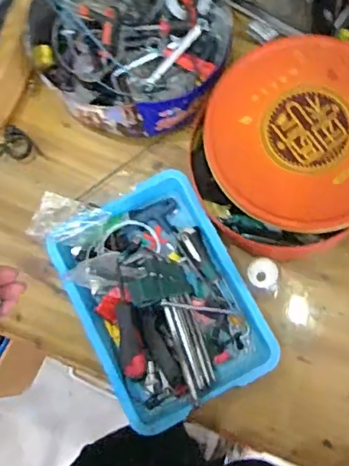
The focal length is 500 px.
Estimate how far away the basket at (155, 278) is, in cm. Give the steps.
Edge pixels: (106, 204), (212, 398)
Physical span ≈ 31.4 cm
Span in the image = √((212 - 106)² + (398 - 204)²) = 221 px
Depth = focal length × physical span / span in the image = 500 × 31.4 / 221 = 71.0 cm
